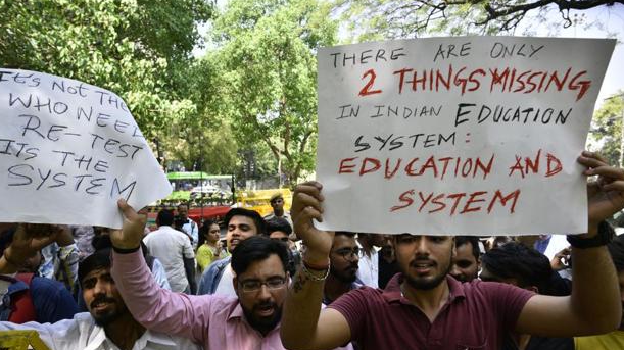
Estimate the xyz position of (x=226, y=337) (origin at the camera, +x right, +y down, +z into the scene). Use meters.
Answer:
(-0.37, 0.70, 2.41)

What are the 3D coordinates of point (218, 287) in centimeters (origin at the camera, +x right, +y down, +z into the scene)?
(-64, 76, 378)

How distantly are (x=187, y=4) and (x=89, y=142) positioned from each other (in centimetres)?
1275

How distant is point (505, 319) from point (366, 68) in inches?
40.3

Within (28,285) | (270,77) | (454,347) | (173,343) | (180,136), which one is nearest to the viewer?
(454,347)

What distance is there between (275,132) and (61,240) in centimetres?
2932

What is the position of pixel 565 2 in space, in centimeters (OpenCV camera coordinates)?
(431, -293, 945)

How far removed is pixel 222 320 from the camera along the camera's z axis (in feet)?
8.08

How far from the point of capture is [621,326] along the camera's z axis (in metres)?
2.19

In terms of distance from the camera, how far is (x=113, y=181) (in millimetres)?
2184

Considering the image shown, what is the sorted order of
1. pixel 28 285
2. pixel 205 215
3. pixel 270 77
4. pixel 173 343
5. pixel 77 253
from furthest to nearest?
pixel 270 77 → pixel 205 215 → pixel 77 253 → pixel 28 285 → pixel 173 343

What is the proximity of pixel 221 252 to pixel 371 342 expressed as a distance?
5.79 m

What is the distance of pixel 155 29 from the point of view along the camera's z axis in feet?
42.2

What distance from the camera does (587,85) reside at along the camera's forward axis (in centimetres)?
180

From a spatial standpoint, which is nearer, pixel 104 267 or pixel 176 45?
pixel 104 267

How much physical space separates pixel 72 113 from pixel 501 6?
389 inches

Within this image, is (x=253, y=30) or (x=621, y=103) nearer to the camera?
(x=253, y=30)

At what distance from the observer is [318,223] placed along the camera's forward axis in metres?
1.84

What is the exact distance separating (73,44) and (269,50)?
2061 centimetres

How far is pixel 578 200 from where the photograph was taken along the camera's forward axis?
1764mm

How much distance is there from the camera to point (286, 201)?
73.7ft

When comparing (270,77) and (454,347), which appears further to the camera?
(270,77)

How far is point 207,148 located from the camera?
4374cm
